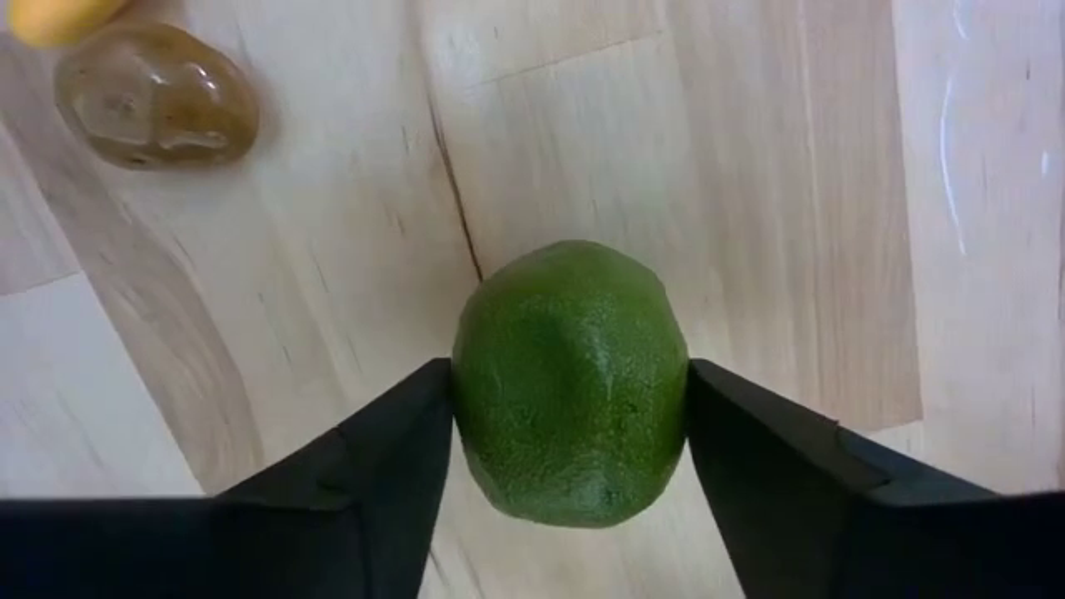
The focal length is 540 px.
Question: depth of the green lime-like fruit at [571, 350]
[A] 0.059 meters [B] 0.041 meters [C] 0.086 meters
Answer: C

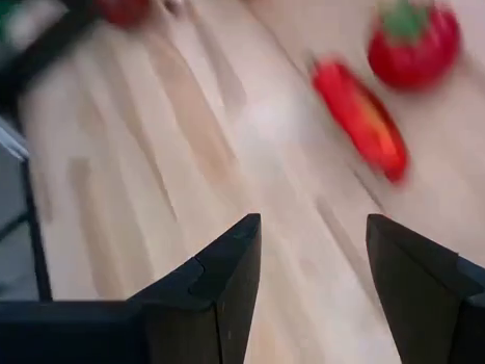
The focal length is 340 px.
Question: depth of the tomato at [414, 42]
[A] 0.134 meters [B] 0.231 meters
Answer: B

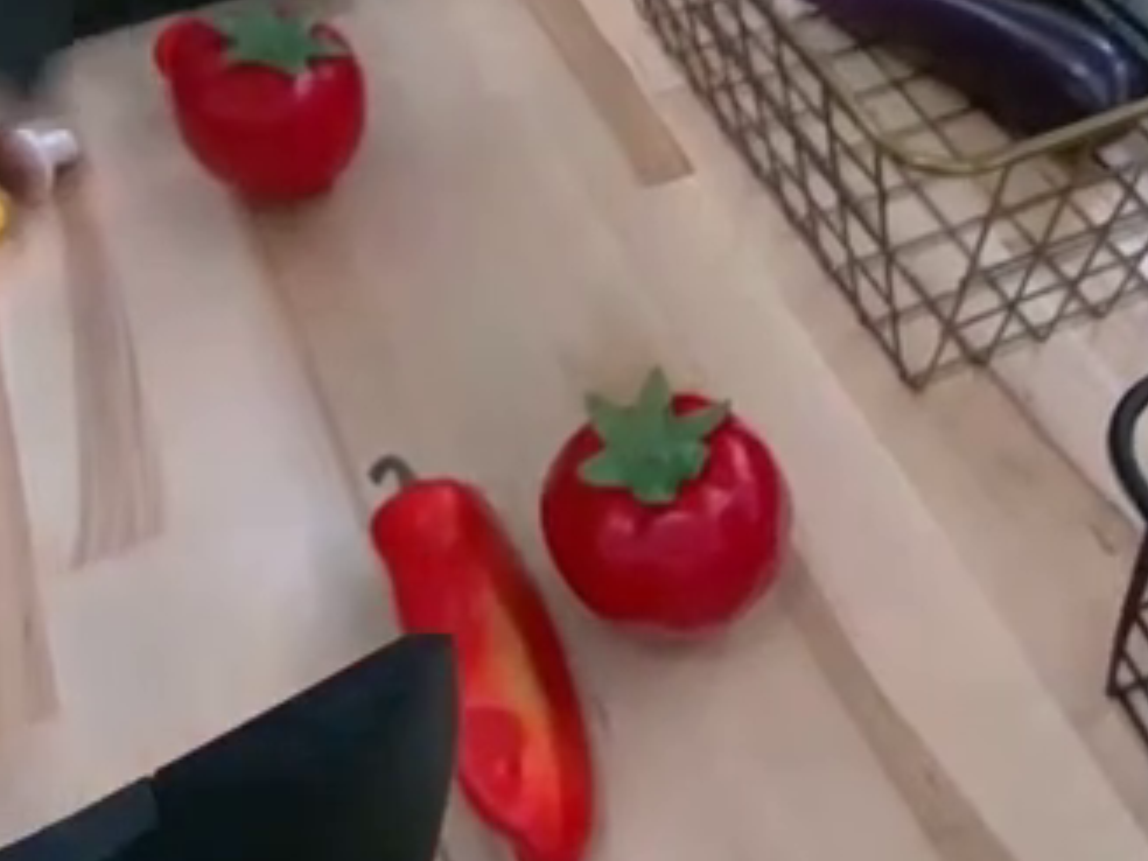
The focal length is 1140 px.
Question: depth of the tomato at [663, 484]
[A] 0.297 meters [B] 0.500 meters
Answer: A

